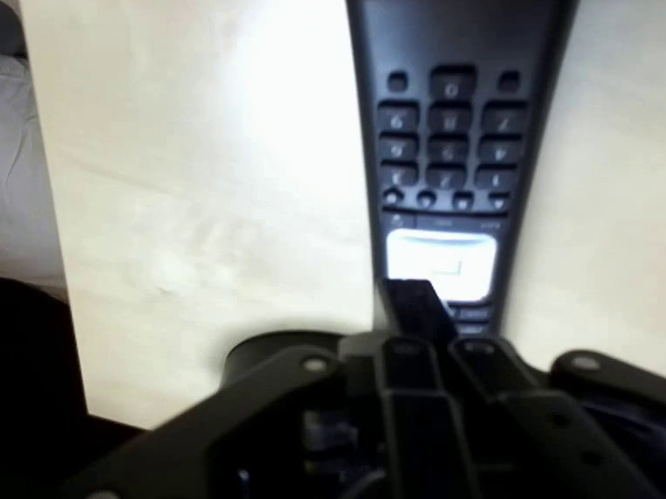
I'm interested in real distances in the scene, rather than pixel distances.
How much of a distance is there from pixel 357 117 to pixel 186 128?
0.058 metres

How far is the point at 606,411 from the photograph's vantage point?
0.115 metres

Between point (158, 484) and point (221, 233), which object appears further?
point (221, 233)

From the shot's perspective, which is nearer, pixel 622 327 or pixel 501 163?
pixel 501 163

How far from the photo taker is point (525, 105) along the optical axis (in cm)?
15.7

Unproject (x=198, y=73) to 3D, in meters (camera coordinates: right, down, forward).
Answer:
(-0.042, -0.054, 0.195)

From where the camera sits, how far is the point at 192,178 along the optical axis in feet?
0.761

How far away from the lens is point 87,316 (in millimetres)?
328

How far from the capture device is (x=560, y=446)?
93 millimetres

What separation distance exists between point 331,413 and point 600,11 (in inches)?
4.65

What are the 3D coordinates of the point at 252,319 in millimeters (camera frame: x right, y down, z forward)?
(-38, 33, 301)

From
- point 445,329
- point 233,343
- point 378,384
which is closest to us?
point 378,384

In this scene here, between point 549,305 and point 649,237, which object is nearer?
point 649,237

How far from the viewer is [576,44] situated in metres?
0.170

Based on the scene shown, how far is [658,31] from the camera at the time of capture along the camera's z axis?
164 millimetres

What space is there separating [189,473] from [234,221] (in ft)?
0.541

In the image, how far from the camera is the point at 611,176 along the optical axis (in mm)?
201

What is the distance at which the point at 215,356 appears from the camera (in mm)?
335

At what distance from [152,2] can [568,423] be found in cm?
15.1

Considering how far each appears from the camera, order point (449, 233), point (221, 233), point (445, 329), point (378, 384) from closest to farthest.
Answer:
point (378, 384), point (445, 329), point (449, 233), point (221, 233)

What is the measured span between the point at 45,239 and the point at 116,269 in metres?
0.593

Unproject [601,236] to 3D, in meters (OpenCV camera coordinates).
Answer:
(0.089, -0.004, 0.222)

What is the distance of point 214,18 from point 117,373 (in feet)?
0.849
